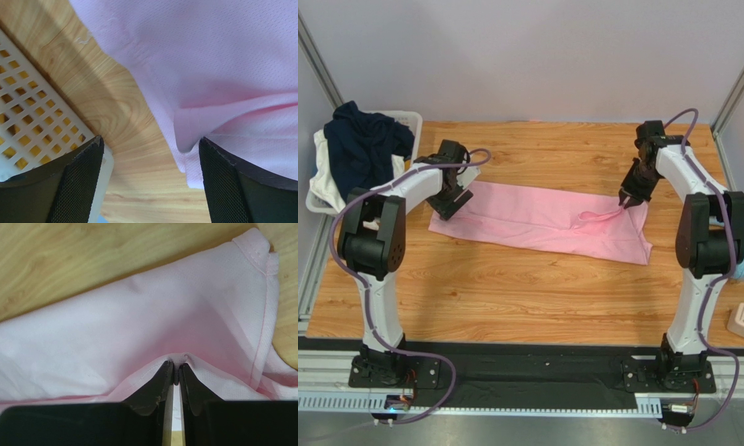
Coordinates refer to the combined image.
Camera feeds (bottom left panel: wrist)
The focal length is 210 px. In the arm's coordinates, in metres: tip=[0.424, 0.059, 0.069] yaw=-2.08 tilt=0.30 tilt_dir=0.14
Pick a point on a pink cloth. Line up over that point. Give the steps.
Pink cloth: pixel (116, 337)
Where the gripper would land: (187, 326)
Gap right in the image ≈ -0.072 m
Gap up in the image ≈ -0.022 m
Image right, in the arm's axes = (cos(yaw), sin(yaw)) = (cos(-2.08), sin(-2.08)) = (-0.487, -0.873)
Image up, in the arm's axes = (-sin(yaw), cos(yaw)) = (0.873, -0.487)
Move = gap right × image right + gap up × image up = -0.072 × (-0.487, -0.873) + (-0.022) × (0.873, -0.487) = (0.016, 0.074) m
New position = tip + move = (0.424, 0.059) + (0.016, 0.074) = (0.440, 0.133) m
Length of the move = √(0.016² + 0.074²) = 0.076 m
Lined up before moving (within 0.02 m)? 0.076 ≥ 0.02, so no
